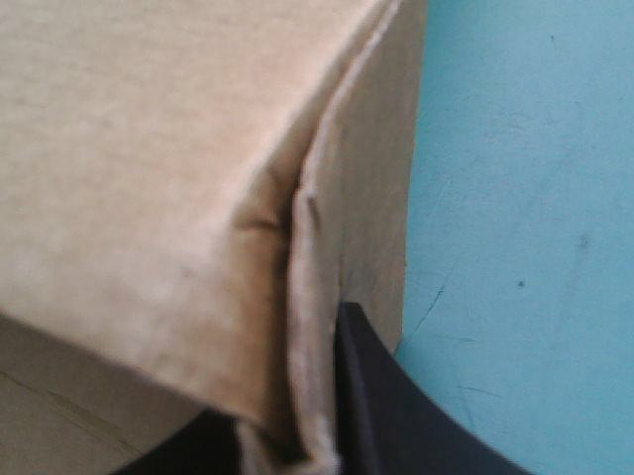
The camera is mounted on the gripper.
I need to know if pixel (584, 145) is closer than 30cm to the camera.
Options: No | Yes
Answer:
Yes
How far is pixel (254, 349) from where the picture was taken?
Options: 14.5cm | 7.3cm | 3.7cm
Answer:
7.3cm
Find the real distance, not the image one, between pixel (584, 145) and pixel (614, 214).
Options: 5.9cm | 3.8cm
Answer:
3.8cm
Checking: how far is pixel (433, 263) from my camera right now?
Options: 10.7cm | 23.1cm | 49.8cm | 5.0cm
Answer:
23.1cm
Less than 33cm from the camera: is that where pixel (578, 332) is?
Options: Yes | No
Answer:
Yes
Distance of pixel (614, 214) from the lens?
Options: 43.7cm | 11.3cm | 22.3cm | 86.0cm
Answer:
22.3cm
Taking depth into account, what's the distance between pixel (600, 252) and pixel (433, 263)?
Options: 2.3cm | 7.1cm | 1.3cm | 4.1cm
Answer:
7.1cm
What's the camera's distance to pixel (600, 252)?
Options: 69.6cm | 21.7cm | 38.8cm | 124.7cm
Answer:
21.7cm
